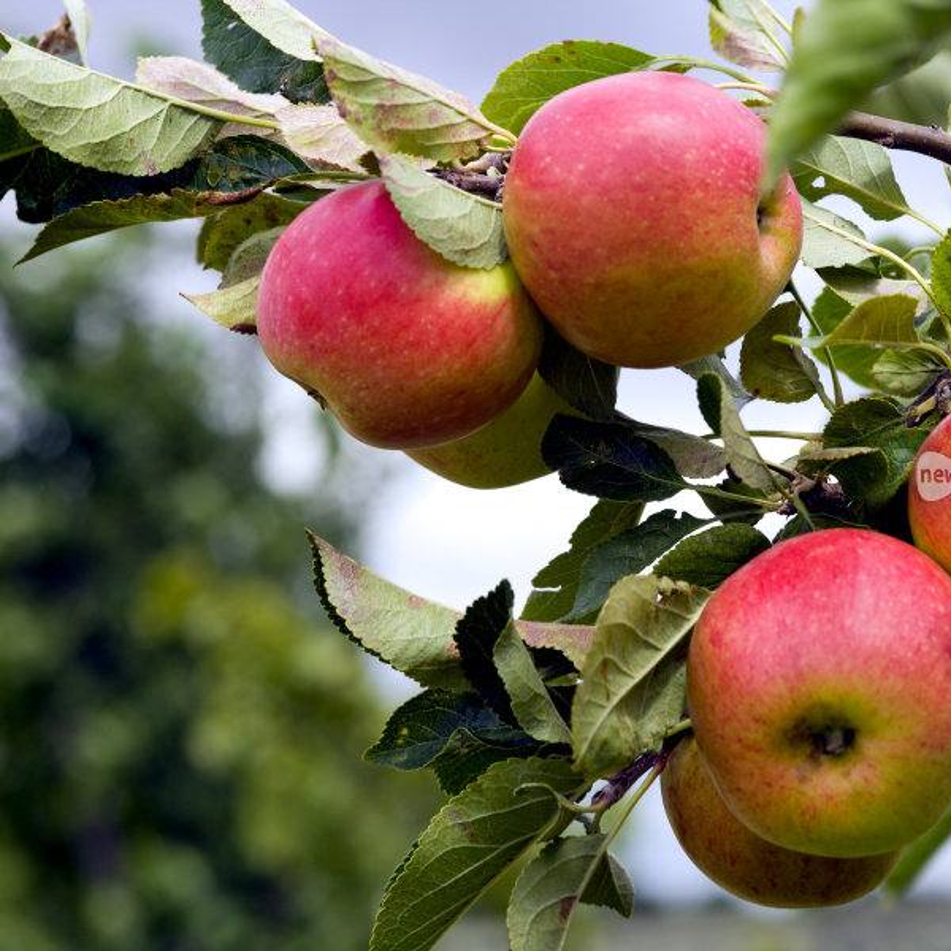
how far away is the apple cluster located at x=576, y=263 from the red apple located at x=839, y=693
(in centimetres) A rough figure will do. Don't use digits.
eleven centimetres
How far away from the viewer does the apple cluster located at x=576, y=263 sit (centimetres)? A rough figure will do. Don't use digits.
forty-four centimetres
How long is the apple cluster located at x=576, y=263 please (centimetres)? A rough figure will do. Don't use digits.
thirteen centimetres
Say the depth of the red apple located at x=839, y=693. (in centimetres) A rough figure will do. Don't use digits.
forty-two centimetres
